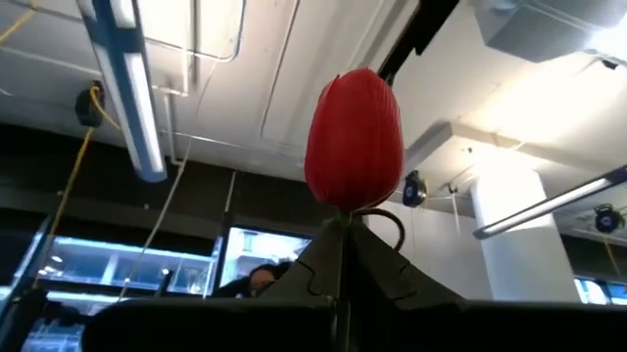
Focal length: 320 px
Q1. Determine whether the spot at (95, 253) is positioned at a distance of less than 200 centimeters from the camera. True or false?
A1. False.

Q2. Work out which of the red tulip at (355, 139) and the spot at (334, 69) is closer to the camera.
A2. The red tulip at (355, 139).

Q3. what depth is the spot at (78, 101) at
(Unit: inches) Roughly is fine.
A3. 106 inches.

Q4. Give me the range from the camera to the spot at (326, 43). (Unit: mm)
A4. 2379 millimeters.

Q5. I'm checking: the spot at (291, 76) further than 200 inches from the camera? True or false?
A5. False.

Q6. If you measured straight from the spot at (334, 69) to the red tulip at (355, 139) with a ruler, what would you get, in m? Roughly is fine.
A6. 2.65 meters.

